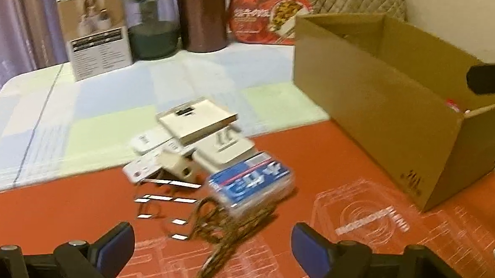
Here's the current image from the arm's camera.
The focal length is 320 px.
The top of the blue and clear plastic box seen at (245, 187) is 0.031m above the table.
